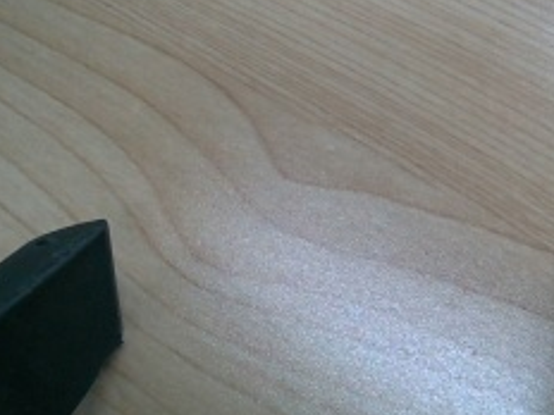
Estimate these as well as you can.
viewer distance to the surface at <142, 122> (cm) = 12.4
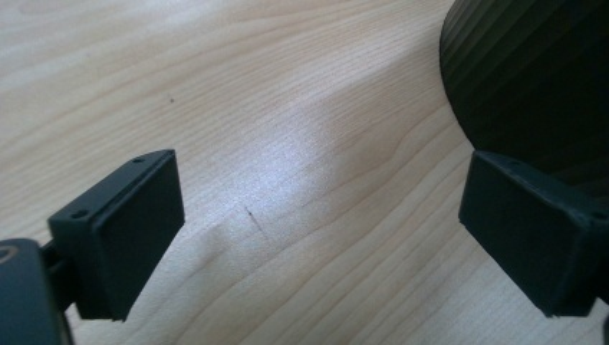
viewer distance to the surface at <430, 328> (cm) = 13.6
